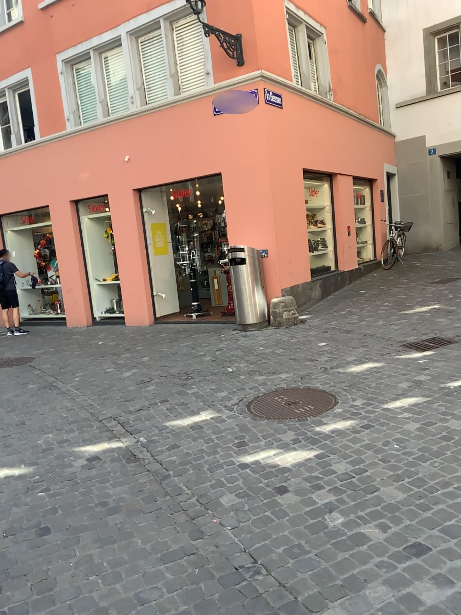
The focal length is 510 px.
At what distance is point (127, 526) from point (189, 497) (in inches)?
15.5

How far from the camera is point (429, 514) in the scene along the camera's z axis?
7.78 ft

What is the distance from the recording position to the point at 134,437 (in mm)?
3898

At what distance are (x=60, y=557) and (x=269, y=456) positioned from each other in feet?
4.55

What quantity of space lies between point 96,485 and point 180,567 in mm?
1073

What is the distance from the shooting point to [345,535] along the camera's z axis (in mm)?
2314

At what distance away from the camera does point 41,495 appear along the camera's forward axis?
120 inches

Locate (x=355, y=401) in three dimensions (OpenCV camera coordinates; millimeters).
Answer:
(976, 751, 4027)

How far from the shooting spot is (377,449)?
10.2 feet

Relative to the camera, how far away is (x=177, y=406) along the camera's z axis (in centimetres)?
455

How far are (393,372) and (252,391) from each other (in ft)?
4.21

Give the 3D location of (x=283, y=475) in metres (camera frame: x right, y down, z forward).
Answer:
(0.30, 0.99, 2.98)

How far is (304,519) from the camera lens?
2.50m

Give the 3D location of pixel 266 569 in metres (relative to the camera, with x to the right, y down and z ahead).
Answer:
(0.15, 1.11, 2.16)

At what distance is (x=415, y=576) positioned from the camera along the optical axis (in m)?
2.00

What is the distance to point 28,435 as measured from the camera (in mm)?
4176
